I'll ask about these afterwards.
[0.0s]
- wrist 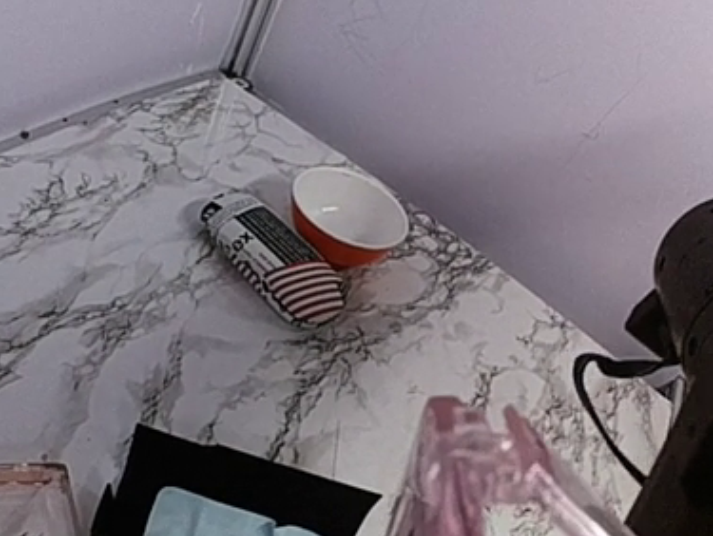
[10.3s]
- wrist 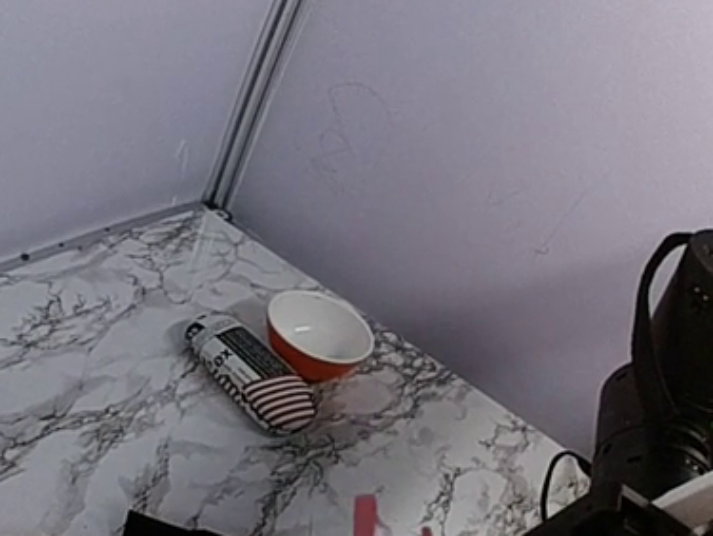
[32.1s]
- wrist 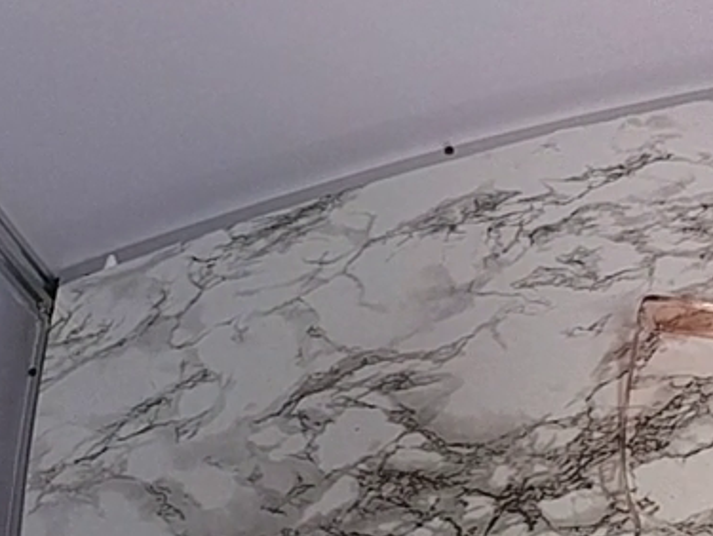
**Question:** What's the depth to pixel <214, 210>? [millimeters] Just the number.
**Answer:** 600

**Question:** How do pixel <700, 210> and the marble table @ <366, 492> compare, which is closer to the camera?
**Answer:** marble table @ <366, 492>

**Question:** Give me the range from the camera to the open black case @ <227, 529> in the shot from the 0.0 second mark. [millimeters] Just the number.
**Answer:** 372

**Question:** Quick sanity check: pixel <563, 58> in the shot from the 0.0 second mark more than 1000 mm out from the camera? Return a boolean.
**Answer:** False

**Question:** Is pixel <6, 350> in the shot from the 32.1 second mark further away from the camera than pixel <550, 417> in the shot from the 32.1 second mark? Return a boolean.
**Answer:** True

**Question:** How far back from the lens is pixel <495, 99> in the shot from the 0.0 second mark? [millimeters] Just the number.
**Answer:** 733

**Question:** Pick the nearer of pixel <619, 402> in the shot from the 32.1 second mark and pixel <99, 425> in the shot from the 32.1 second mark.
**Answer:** pixel <619, 402> in the shot from the 32.1 second mark

